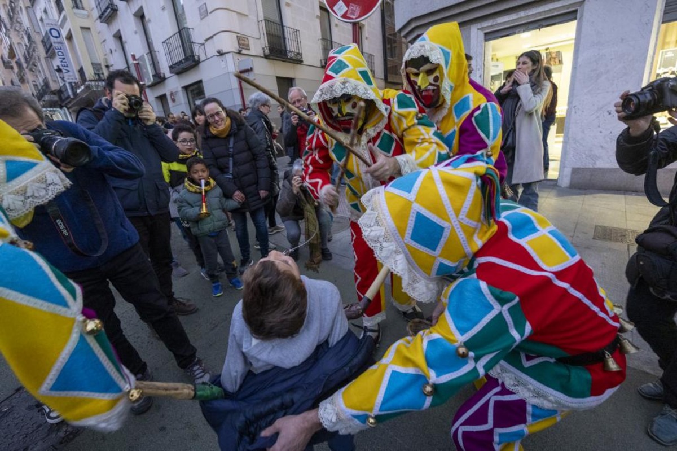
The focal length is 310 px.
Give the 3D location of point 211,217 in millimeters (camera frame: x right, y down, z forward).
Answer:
(-1337, -89, 3307)

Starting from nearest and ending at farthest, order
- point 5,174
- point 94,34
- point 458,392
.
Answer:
point 5,174 → point 458,392 → point 94,34

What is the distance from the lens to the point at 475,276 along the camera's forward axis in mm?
1020

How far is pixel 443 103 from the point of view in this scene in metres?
2.31

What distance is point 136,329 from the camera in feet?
9.75

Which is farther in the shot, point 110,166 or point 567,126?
point 567,126

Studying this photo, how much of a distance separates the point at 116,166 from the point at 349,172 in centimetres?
139

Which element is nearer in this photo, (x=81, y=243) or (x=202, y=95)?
(x=81, y=243)

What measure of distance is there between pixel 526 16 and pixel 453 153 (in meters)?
4.57

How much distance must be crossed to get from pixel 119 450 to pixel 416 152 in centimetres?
250

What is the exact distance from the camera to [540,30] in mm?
5668

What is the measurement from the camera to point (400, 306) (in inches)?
107

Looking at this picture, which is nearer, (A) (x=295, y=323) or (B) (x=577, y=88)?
(A) (x=295, y=323)

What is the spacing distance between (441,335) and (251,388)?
84 cm

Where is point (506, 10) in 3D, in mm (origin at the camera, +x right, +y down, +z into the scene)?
(2796, -3581, 5242)

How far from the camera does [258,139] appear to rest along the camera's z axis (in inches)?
142

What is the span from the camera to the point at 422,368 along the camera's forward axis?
3.28 feet

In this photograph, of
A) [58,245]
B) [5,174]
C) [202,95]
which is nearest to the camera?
[5,174]

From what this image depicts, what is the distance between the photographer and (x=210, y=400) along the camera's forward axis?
4.11ft

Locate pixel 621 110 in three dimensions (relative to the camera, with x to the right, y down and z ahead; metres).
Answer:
(1.51, -0.61, 1.68)

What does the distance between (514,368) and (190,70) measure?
543 inches

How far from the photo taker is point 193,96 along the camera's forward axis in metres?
12.5

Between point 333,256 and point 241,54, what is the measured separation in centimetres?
933
